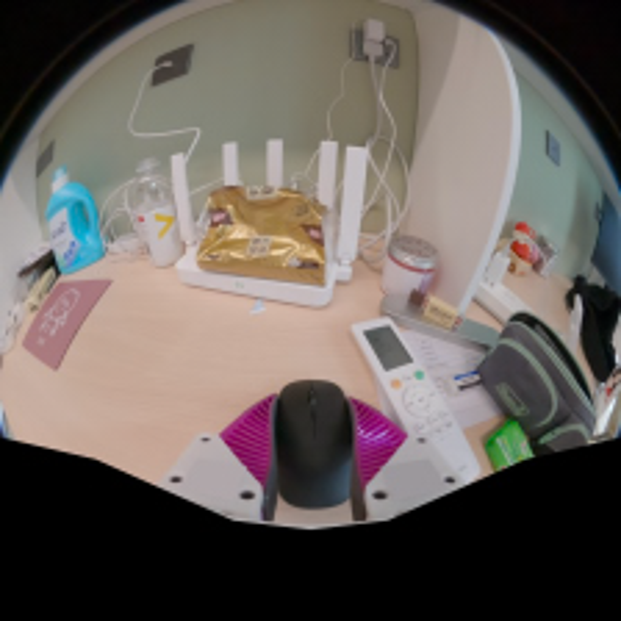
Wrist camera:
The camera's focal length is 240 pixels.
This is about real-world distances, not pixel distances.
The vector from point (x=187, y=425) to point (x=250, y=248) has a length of 19.5 cm.
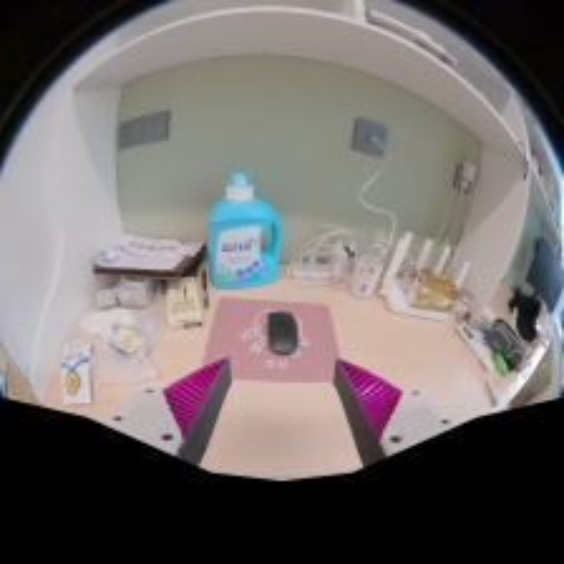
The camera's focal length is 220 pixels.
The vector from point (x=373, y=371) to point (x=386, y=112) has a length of 62.6 cm.
